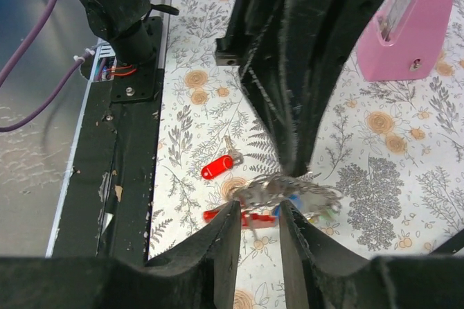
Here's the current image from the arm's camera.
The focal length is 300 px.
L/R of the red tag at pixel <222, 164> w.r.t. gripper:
left
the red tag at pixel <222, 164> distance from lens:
0.421 m
